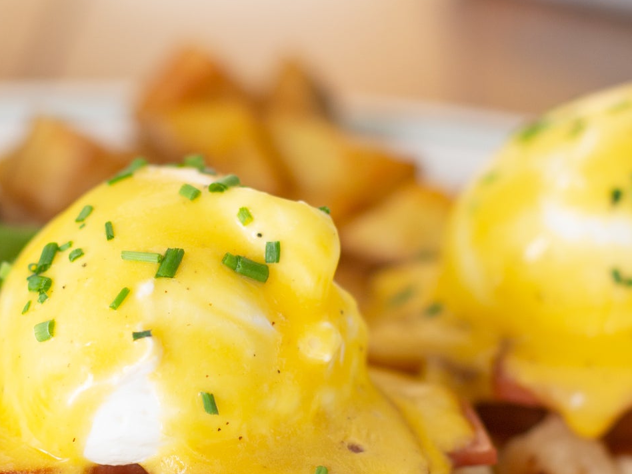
(1) depth of the roasted potato cube @ (334, 163)
(a) 53.5 cm
(b) 36.6 cm
Solution: b
